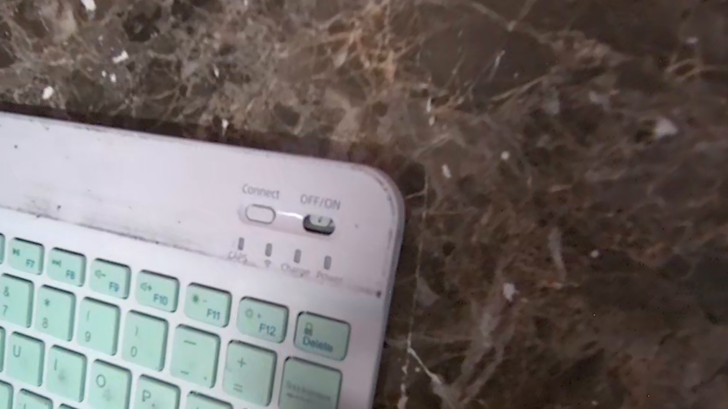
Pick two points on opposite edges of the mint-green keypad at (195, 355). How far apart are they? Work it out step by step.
Real span ≈ 1.5 cm
Opposite edges: (190, 383), (200, 330)
Apparent span = √((200 - 190)² + (383 - 330)²) = 54 px
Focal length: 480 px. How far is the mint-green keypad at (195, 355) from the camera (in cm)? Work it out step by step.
Depth = focal length · real span / apparent span = 480 · 1.5 / 54 = 13.3 cm
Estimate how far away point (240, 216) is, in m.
0.130
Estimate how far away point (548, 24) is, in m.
0.107
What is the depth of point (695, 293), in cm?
10.2
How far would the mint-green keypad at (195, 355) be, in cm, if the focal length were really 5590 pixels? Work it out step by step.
Depth = focal length · real span / apparent span = 5590 · 1.5 / 54 = 155.3 cm
